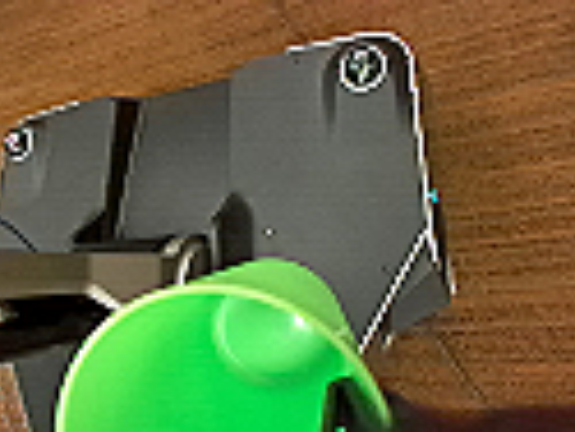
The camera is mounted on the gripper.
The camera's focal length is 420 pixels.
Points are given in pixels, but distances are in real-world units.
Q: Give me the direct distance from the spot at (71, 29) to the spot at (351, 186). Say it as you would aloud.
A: Eight hundred eighteen millimetres.
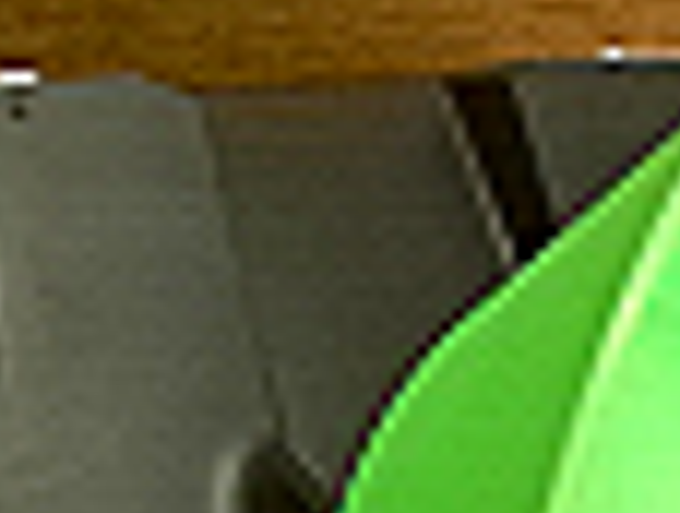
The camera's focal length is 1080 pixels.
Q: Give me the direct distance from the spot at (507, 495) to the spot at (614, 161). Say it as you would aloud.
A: Five hundred forty-eight millimetres.
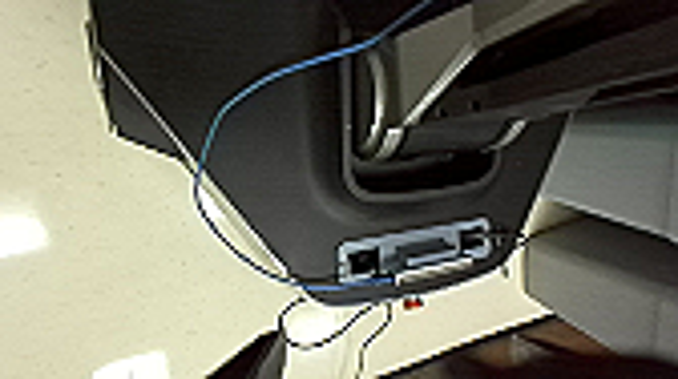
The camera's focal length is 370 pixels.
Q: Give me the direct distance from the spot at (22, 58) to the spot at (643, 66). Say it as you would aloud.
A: Seven hundred fifty-one millimetres.
